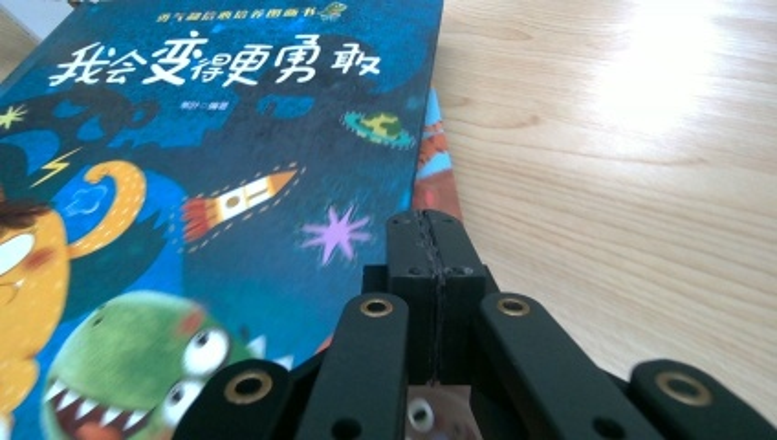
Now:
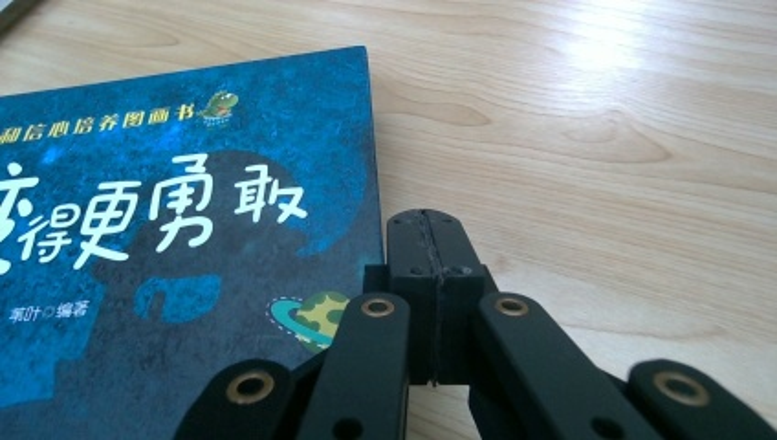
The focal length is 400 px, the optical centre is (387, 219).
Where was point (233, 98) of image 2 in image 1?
[343, 6]
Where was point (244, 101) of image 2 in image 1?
[351, 9]
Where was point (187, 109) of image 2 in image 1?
[311, 10]
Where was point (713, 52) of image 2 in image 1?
out of view
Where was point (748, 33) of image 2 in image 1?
out of view
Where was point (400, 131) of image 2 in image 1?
[460, 47]
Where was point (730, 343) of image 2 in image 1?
[710, 167]
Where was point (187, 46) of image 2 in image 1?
out of view
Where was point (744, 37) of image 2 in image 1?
out of view
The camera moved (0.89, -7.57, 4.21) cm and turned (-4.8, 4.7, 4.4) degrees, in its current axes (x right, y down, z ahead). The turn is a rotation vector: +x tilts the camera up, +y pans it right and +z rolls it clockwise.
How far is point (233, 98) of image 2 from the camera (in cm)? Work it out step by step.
In image 1: (343, 6)
Lens distortion: small
Without the rotation = (343, 6) rotated by (4.8, -4.7, -4.4) degrees = (288, -37)
Parallax in y = -37 - 98 = -135 px
Pixels from centre = -37 - 219 = -256 px
Depth = (focal length * move down - pixels from centre * move ahead) / parallax = (400 * (-7.57) - (-256) * 4.21) / (-135) = (-3028 - (-1077.76)) / (-135) = -1950.24 / (-135) = 14.4 cm
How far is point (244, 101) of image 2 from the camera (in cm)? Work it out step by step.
In image 1: (351, 9)
Lens distortion: small
Without the rotation = (351, 9) rotated by (4.8, -4.7, -4.4) degrees = (297, -34)
Parallax in y = -34 - 101 = -135 px
Pixels from centre = -34 - 219 = -253 px
Depth = (focal length * move down - pixels from centre * move ahead) / parallax = (400 * (-7.57) - (-253) * 4.21) / (-135) = (-3028 - (-1065.13)) / (-135) = -1962.87 / (-135) = 14.5 cm
